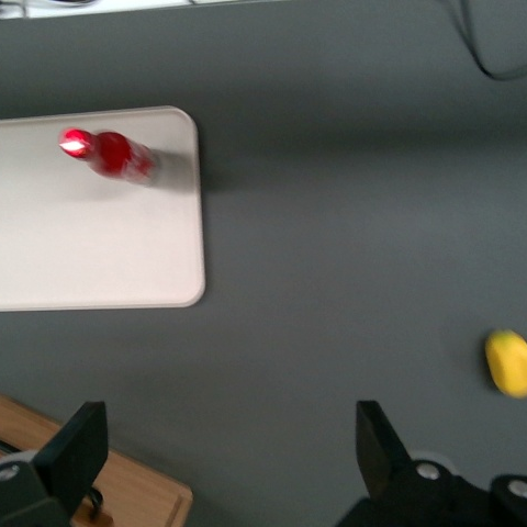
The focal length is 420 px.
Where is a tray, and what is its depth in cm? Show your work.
Position in the image: (41, 243)
Opposite edges: (63, 115), (74, 308)
Apparent size = √((74 - 63)² + (308 - 115)²) = 193 px
Physical size ≈ 26.9 cm
Distance from the camera = focal length · physical size / apparent size = 420 · 26.9 / 193 = 58.5 cm
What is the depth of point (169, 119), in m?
0.566
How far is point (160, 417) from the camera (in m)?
0.608
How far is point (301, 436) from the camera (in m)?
0.594
